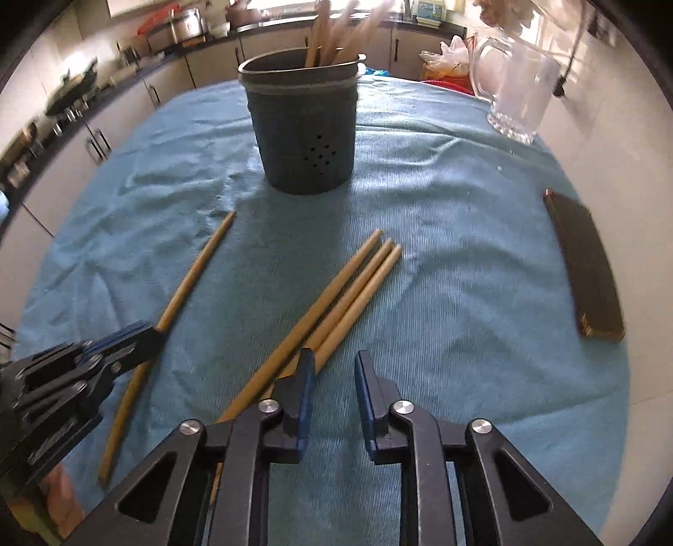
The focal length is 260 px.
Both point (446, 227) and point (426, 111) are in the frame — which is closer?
point (446, 227)

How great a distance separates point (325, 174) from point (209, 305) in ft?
0.393

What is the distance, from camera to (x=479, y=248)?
16.4 cm

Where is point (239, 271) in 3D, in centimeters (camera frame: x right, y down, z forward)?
(-6.0, -1.2, 16.0)

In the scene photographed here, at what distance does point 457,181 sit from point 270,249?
0.170 metres

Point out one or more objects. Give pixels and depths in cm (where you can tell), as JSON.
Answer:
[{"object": "glass mug", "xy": [522, 93]}, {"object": "holder", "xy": [303, 135], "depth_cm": 14.0}, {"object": "dark phone", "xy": [587, 261]}, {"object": "blue cloth", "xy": [442, 210], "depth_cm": 18.0}]

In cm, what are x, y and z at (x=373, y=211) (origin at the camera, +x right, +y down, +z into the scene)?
(3.1, -5.7, 18.0)

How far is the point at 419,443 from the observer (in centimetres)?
6.2

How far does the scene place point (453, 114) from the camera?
263 millimetres

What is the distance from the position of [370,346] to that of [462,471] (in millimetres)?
85

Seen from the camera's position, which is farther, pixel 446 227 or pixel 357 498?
pixel 446 227

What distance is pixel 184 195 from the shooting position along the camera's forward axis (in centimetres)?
19.7

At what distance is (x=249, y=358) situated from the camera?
0.135m

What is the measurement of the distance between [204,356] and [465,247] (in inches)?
7.31

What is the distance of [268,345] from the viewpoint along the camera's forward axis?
139mm

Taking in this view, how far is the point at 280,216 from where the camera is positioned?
0.588ft

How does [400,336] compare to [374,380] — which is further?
[400,336]

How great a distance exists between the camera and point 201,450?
6.0 centimetres
